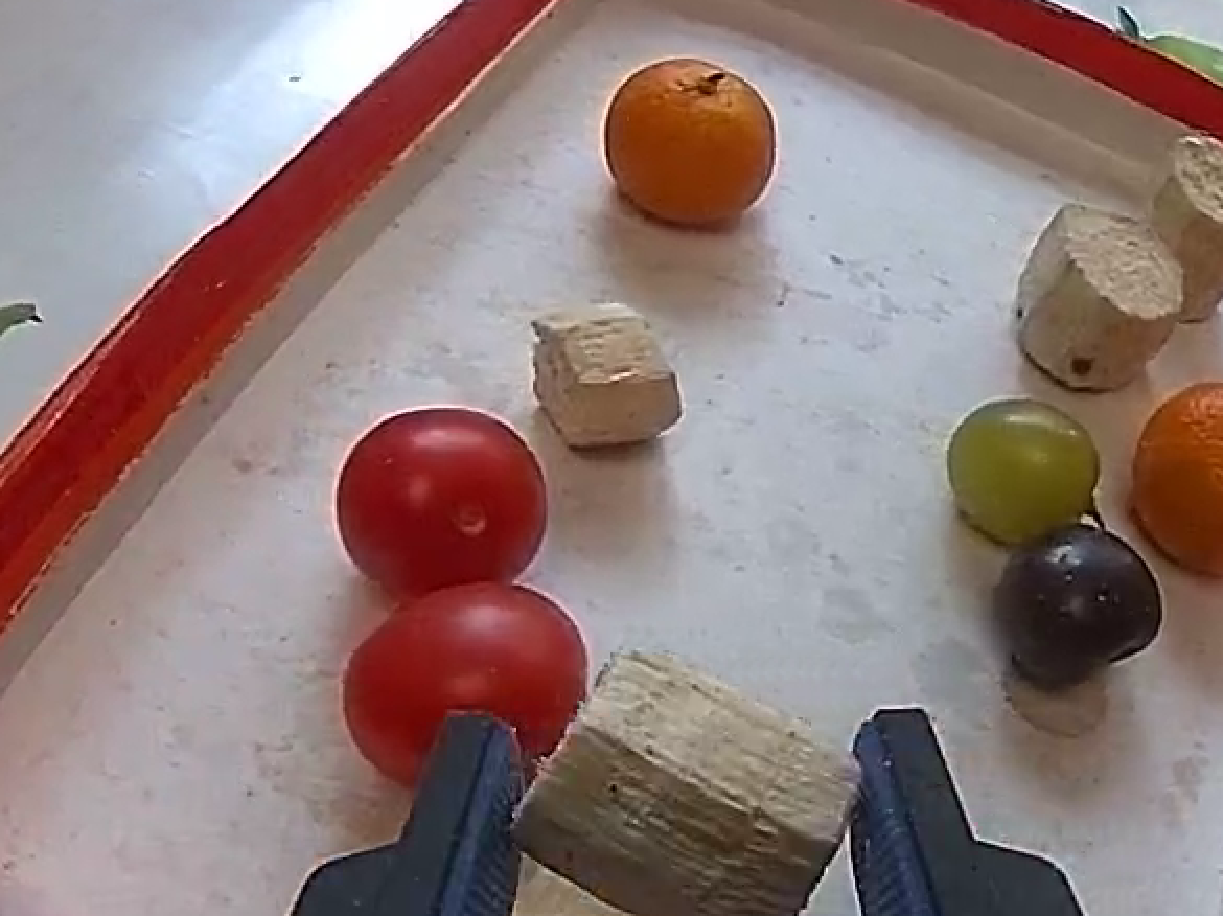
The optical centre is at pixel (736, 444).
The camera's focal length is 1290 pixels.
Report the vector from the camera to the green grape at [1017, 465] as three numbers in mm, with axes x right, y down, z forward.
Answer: (59, 8, 219)
